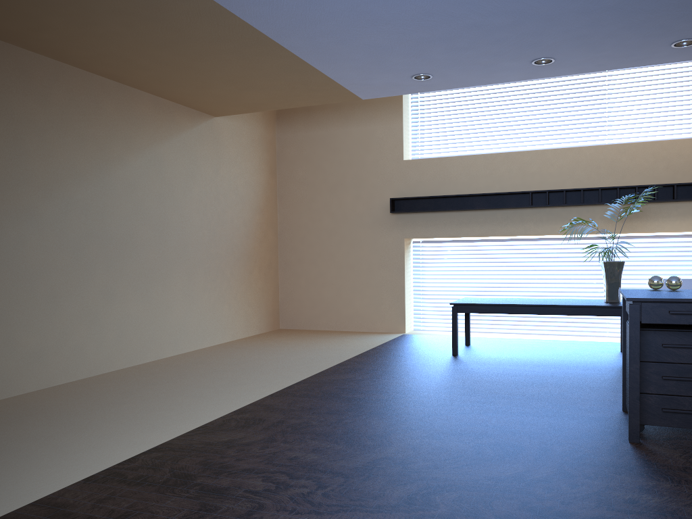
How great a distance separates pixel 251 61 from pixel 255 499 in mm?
4223

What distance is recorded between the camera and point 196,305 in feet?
24.9

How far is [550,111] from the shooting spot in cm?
829

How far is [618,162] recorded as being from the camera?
7.67 meters

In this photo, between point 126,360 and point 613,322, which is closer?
point 126,360

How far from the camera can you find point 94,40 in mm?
5095

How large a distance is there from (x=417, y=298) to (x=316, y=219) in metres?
1.97

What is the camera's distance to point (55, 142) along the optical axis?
5.57 metres

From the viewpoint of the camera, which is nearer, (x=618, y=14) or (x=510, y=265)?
(x=618, y=14)

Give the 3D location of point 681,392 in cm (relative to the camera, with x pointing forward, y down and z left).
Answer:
(374, 73, -209)

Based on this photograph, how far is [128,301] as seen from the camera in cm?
646

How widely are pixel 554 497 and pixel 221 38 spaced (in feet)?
14.1

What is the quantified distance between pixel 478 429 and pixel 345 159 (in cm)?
586

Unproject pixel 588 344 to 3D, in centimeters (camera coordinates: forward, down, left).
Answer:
(753, 87, -305)

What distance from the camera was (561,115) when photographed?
8242 millimetres

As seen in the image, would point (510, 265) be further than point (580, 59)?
Yes

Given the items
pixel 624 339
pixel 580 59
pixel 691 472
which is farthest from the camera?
pixel 580 59

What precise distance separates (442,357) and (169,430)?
3505mm

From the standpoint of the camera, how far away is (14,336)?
5.18 metres

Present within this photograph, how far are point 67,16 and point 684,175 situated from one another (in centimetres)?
695

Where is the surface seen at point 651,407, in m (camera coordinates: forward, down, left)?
(3.80, 0.84, -1.94)

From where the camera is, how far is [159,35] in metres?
4.99

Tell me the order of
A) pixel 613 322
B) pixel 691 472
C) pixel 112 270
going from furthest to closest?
pixel 613 322 > pixel 112 270 > pixel 691 472
